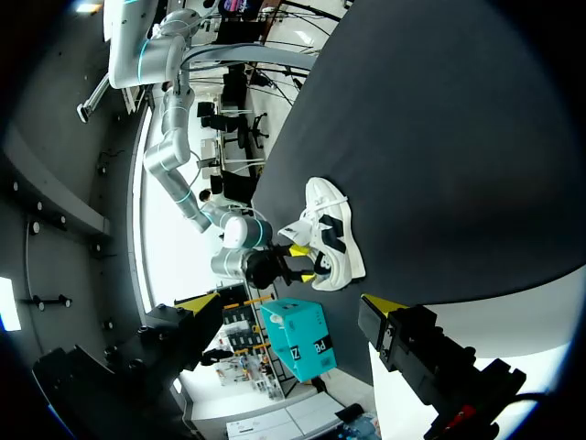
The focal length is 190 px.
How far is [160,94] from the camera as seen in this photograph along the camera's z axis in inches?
132.53

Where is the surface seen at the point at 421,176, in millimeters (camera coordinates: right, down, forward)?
(218, -81, 261)

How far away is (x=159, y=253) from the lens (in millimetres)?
2871

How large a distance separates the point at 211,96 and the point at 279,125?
3.081 metres

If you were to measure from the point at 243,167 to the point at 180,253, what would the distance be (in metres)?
2.079

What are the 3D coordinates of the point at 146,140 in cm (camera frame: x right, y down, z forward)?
(-335.4, -195.3, 323.2)

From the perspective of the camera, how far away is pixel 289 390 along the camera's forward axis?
2587 mm

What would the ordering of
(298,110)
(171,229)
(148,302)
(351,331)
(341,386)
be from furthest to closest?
(171,229)
(148,302)
(341,386)
(298,110)
(351,331)

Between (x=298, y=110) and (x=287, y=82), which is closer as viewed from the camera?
(x=298, y=110)

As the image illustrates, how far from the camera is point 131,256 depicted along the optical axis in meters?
2.356

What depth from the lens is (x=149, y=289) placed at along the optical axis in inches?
103.53

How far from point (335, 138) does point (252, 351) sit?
3106 millimetres

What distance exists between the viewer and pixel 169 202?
3.170 metres

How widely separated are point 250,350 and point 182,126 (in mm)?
3010

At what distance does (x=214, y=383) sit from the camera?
252.1cm

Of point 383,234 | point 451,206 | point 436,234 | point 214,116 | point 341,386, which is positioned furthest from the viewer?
point 214,116

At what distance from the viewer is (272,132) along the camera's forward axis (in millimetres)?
2880

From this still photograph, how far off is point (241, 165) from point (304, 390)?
465.3 cm

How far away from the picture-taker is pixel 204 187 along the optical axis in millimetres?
3554

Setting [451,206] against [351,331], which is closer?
[451,206]

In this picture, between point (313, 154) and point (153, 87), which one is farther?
point (153, 87)

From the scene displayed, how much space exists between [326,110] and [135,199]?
11.983 ft

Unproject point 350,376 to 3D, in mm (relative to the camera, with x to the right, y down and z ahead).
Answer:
(747, 1899, 1798)
